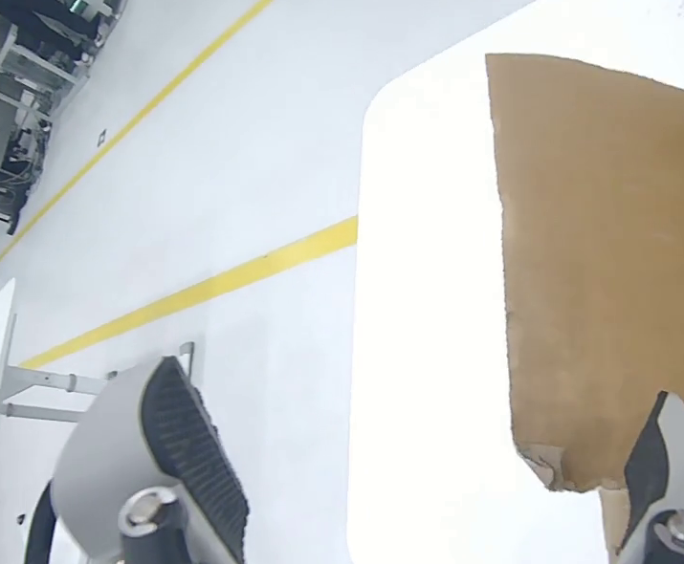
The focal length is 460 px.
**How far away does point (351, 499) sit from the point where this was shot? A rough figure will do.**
Point (351, 499) lies at roughly 18 in from the camera.

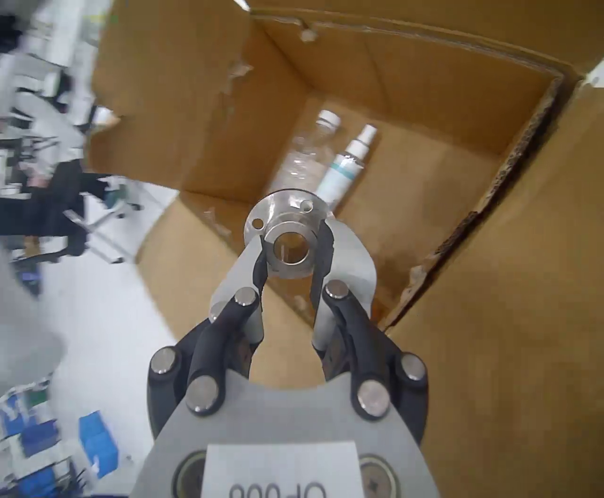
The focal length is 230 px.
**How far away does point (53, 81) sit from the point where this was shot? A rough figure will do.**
Point (53, 81) lies at roughly 113 in from the camera.

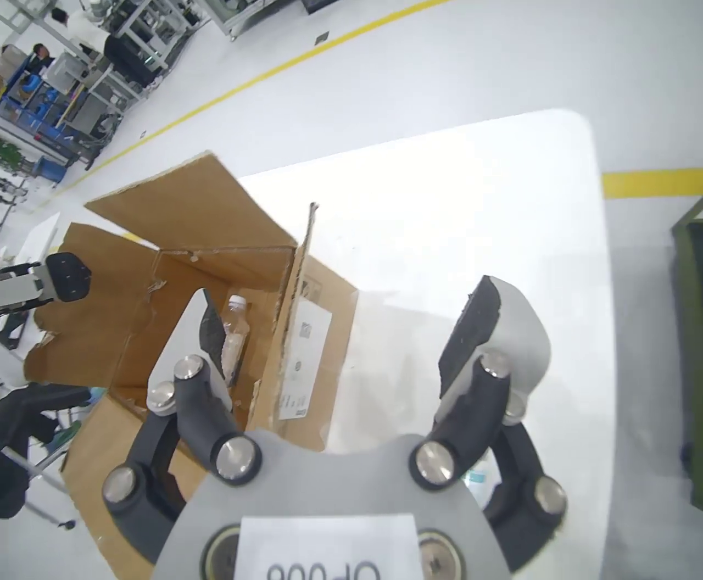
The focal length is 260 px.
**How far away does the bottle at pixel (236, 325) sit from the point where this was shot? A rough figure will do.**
The bottle at pixel (236, 325) lies at roughly 18 in from the camera.

